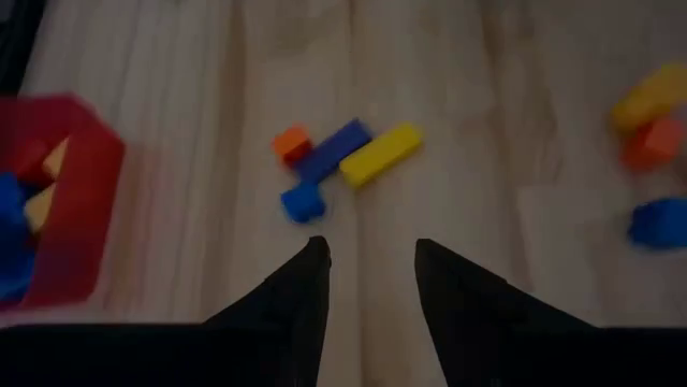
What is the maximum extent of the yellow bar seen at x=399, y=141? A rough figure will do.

Best guess, 78mm.

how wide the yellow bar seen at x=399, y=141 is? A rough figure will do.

27mm, roughly.

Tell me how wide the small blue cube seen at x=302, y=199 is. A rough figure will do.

Close to 31mm.

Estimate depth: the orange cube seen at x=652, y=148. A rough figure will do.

266mm, roughly.

